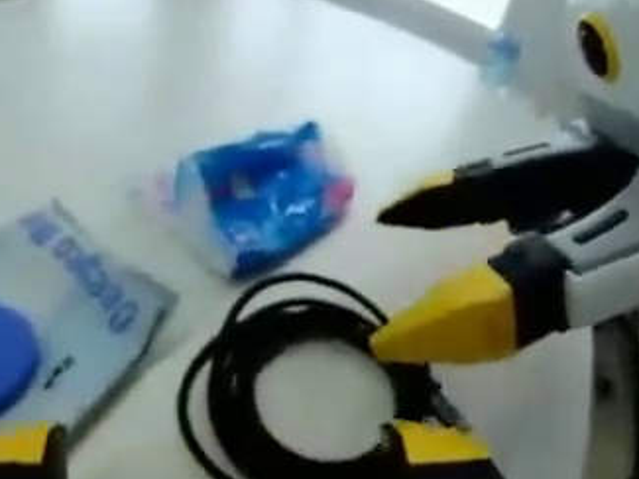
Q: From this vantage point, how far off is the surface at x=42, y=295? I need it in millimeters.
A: 157 millimeters from the camera.
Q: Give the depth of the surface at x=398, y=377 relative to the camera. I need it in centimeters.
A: Close to 19.7 centimeters.
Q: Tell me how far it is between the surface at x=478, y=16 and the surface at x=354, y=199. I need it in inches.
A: ~81.8 inches
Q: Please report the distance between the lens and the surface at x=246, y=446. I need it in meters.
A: 0.147 meters, roughly.
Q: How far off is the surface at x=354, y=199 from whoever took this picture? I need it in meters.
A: Around 0.324 meters.
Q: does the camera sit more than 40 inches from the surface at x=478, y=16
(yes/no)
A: yes
